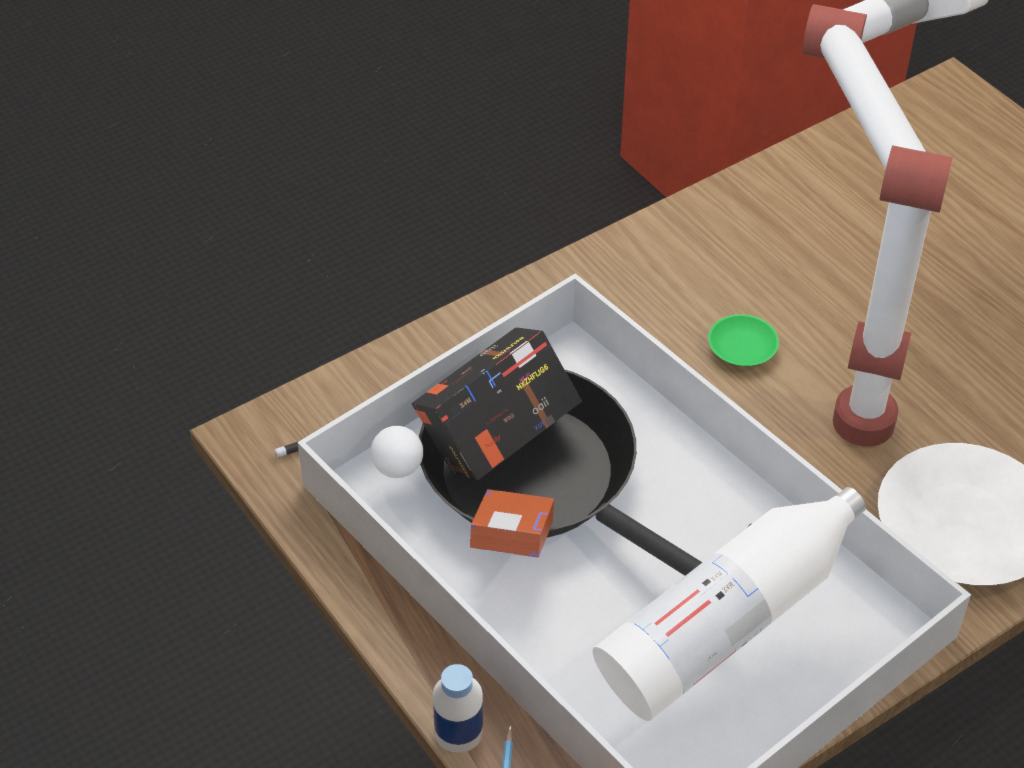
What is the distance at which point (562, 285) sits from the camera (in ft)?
7.137

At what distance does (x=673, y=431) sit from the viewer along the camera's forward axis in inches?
83.53

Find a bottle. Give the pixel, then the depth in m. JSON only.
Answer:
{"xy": [458, 710], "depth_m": 1.795}

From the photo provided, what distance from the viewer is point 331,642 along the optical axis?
2.688m

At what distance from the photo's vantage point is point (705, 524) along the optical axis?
2.033 metres

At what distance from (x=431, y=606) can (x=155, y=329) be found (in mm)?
1304

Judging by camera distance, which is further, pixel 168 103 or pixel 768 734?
pixel 168 103

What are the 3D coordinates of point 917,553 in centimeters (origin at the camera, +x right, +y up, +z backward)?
(41.6, -17.4, -191.8)

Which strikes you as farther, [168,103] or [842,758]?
[168,103]

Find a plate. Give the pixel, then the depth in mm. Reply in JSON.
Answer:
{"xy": [959, 510], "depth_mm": 2046}

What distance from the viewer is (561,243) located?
3.240 meters

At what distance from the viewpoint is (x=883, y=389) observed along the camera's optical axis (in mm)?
2060

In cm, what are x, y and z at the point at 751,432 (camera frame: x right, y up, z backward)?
(26.2, -5.3, -204.7)

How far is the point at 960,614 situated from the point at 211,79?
82.34 inches

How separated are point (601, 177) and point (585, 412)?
1.299 meters

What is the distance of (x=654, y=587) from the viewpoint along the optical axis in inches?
77.84

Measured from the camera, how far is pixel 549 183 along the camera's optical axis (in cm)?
334.3

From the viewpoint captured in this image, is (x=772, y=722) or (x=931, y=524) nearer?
(x=772, y=722)

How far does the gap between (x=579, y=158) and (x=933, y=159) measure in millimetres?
1662
